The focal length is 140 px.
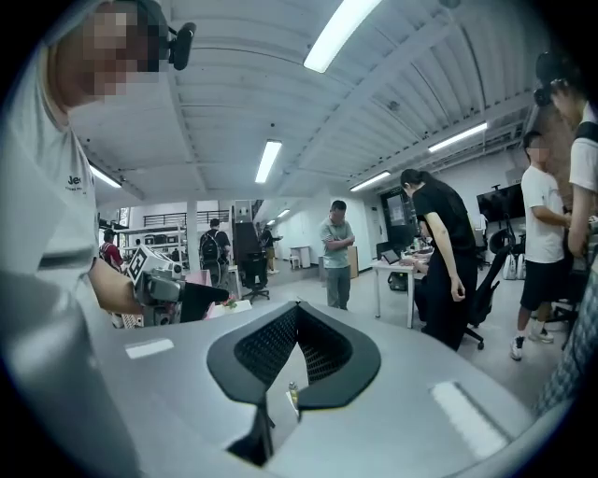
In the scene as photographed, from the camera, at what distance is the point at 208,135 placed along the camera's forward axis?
5.352ft

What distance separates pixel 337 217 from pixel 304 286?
2499 mm

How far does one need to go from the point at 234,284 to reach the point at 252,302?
66.0 centimetres

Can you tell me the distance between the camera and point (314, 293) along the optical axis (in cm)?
294.4

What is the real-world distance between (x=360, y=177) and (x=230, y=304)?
4015 mm

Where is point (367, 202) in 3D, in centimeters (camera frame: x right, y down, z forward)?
(217.3, -103.4, 431.6)

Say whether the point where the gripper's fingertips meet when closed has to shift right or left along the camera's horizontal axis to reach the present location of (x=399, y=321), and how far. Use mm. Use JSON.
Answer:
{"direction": "right", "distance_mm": 1220}

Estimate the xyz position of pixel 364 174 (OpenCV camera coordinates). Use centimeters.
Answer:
(170.3, -159.1, 343.4)

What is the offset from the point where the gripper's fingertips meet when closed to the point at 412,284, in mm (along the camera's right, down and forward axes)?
(1170, 472, 1105)

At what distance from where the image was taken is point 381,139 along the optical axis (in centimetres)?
212.5

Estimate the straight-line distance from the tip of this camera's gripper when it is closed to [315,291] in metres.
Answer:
3.191

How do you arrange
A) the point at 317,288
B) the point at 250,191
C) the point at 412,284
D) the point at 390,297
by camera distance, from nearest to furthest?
the point at 412,284 < the point at 390,297 < the point at 317,288 < the point at 250,191

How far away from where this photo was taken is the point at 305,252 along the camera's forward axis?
4.719 meters

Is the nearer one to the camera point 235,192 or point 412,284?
point 412,284

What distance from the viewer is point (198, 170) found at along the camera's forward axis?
2.266 meters

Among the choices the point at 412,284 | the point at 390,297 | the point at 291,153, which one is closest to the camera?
the point at 412,284

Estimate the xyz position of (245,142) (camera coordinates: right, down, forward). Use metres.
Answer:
(-0.888, -1.470, 1.969)

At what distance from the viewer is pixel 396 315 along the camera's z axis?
1.528 meters

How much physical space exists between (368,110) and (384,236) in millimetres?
3961

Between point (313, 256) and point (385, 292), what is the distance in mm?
2626

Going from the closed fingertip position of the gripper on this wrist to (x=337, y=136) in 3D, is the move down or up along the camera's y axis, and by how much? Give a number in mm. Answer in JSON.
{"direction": "up", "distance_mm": 1691}

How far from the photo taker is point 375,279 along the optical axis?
5.433 ft

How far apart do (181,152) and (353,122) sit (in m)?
2.835

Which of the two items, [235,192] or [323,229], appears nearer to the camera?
[323,229]

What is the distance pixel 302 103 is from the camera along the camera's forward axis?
1393mm

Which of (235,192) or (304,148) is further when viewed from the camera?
(235,192)

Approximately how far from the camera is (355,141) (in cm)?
220.8
